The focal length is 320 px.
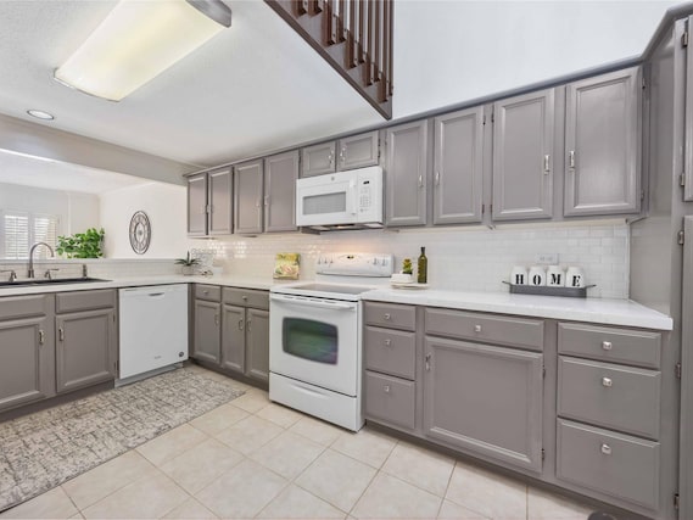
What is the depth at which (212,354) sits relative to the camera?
3.10 metres

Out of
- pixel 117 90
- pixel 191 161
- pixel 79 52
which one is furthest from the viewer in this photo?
pixel 191 161

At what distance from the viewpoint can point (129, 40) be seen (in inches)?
63.2

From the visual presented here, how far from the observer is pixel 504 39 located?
2.24 metres

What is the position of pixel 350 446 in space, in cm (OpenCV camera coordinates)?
(2, 118, 204)

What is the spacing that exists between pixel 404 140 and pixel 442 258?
3.07ft

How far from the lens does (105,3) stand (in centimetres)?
144

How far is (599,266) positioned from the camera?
6.81 feet

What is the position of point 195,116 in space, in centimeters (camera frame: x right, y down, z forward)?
(-121, -115, 251)

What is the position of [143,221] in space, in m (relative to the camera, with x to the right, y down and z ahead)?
(-3.21, -0.61, 4.91)

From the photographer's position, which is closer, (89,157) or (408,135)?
(408,135)

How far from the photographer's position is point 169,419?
2.25 m

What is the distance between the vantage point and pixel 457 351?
6.22 feet

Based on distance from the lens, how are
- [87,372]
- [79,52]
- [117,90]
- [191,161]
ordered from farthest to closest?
[191,161] > [87,372] > [117,90] > [79,52]

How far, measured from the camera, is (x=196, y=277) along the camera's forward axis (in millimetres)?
3560

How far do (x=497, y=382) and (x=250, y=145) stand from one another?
2.94 metres

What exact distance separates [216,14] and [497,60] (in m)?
1.84

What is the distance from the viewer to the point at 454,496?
166cm

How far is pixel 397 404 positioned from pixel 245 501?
1.01 m

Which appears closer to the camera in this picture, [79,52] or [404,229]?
[79,52]

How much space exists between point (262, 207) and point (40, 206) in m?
5.55

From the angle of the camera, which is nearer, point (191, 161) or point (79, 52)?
point (79, 52)

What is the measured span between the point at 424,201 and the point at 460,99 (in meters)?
0.80
